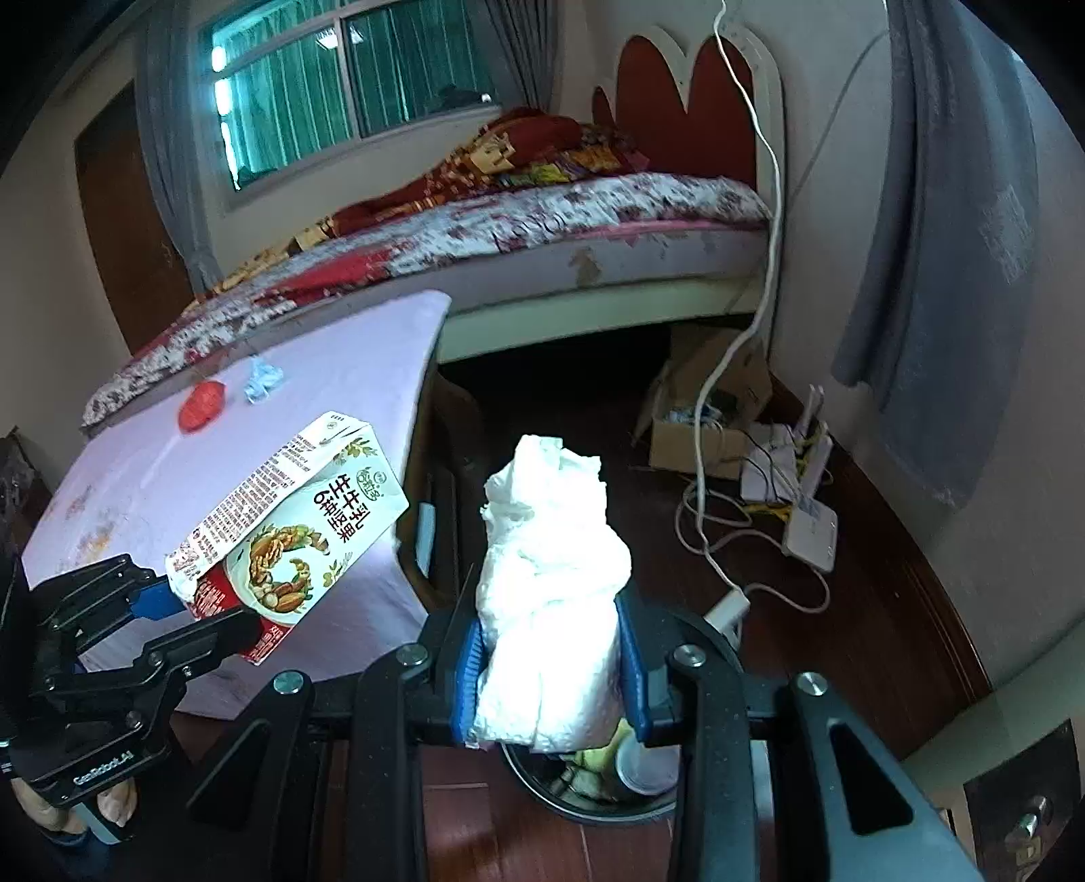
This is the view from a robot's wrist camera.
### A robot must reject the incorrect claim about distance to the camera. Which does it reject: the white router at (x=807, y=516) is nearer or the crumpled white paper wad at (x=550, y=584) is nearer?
the white router is nearer

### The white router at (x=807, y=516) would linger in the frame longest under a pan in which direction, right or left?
right

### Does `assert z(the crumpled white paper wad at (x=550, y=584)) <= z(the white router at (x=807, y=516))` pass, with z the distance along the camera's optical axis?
yes

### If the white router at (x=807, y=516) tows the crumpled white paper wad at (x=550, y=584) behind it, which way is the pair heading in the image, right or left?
right

